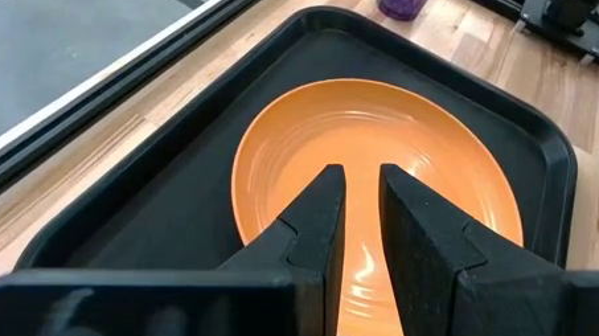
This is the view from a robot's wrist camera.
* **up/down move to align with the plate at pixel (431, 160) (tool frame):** Down 5.3 in.
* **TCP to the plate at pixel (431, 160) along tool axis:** 11.1 in.
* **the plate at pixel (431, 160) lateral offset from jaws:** Right 3.6 in.
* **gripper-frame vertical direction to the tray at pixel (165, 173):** Down.
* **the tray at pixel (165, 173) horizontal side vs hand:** Left.
